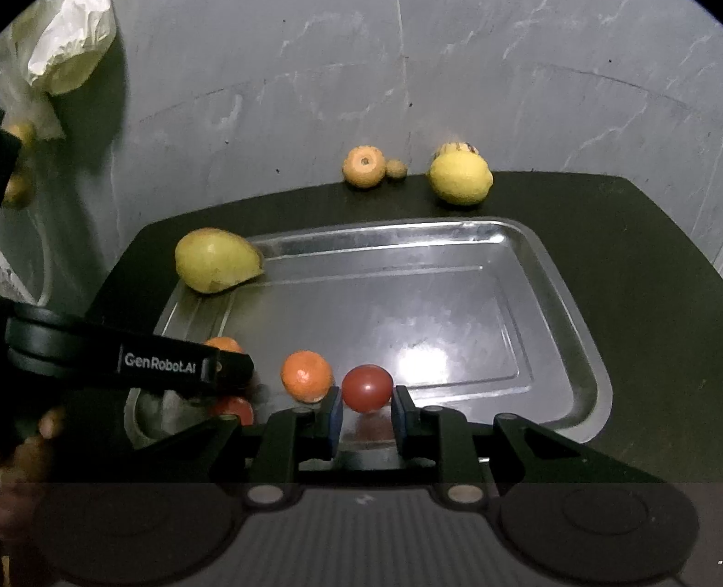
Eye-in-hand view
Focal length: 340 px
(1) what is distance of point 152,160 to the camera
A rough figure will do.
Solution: around 342 mm
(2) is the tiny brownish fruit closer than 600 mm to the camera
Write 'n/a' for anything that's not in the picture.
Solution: yes
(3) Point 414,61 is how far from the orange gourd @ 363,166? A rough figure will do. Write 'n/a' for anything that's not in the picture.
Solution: around 126 mm
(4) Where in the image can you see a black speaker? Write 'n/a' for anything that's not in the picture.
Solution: n/a
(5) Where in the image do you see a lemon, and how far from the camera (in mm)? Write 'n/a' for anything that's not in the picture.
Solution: 459,178, 282 mm
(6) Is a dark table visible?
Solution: yes
